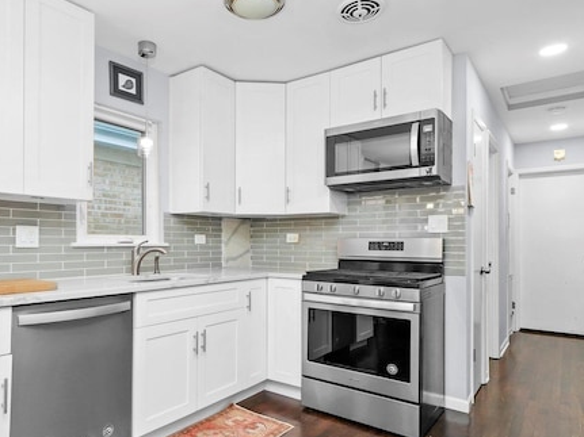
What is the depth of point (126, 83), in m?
2.94
